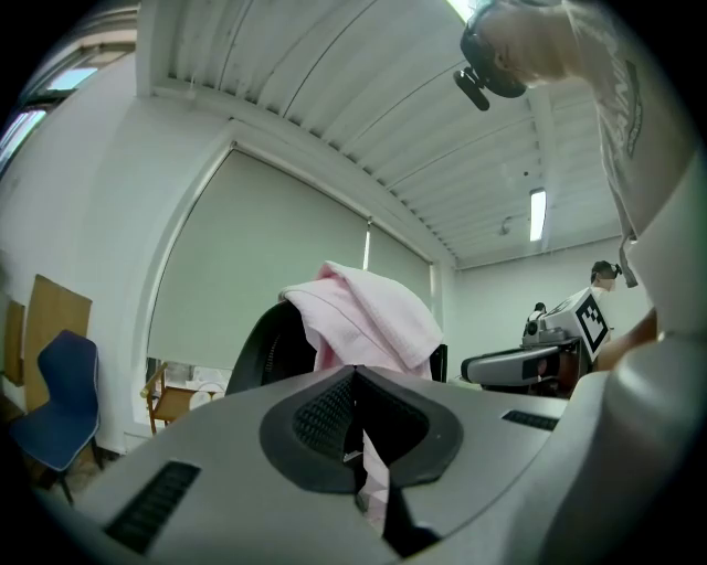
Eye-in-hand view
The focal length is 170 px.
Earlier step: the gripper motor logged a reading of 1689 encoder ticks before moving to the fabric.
What's the difference between how far the spot at pixel (472, 298) is and how far the roller blind at pixel (254, 266) is from the camera, in m? Just the number. 1.93
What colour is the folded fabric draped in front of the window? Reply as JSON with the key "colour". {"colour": "pink"}
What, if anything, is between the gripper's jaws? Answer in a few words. A bit of pale pinkish material
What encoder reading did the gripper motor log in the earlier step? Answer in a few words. 1689 encoder ticks
I want to know how far the spot at pixel (229, 180) is from the roller blind at pixel (254, 266). Use m. Just the number. 0.79
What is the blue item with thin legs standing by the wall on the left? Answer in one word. Chair
please estimate depth for the spot at pixel (267, 173)
Use m. Just the number. 1.31
hey which is further back, the spot at pixel (229, 180) or the spot at pixel (330, 374) spot at pixel (229, 180)
